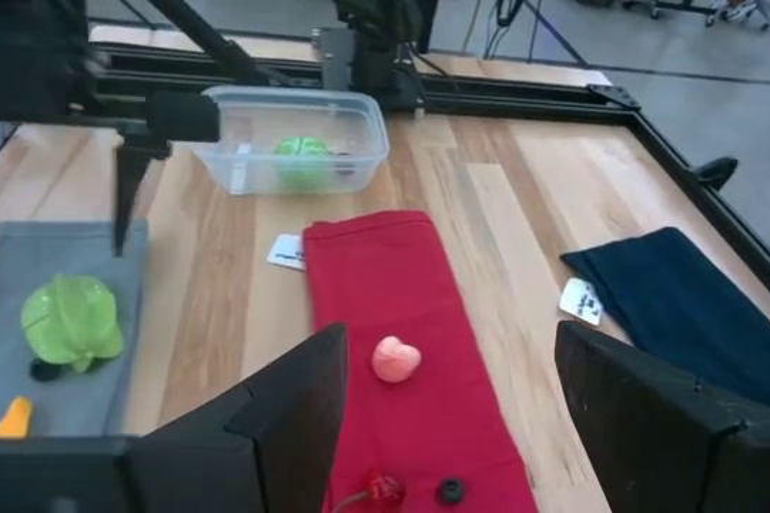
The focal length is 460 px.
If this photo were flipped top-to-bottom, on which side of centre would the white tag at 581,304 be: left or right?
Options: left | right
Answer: right
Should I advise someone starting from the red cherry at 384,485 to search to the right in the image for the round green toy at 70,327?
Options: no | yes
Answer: no
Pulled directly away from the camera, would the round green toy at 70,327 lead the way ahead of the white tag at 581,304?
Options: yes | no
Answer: no
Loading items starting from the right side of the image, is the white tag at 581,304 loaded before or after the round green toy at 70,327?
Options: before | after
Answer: before
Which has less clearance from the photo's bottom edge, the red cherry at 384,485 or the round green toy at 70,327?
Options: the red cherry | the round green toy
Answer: the red cherry
